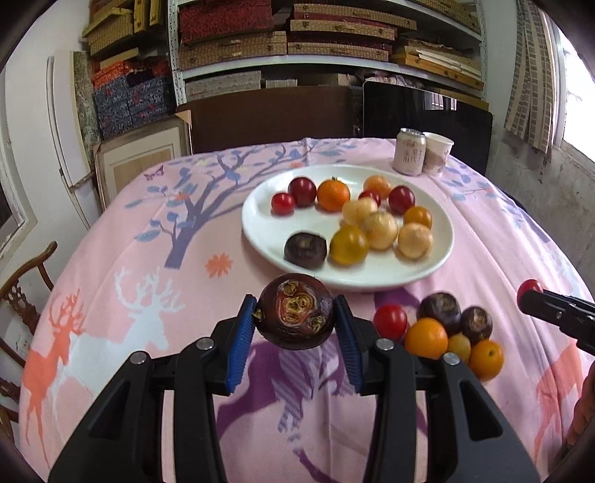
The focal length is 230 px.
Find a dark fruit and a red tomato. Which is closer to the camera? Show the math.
Dark fruit: at (294, 307), depth ≈ 10.8 cm
Red tomato: at (389, 321), depth ≈ 15.7 cm
Comparison: 10.8 < 15.7
Closer: dark fruit
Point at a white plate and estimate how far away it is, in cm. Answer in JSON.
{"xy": [267, 232], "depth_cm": 26.4}
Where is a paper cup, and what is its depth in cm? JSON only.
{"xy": [438, 146], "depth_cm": 36.7}
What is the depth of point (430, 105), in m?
0.898
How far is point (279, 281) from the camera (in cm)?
11.9
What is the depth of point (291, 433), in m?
0.116
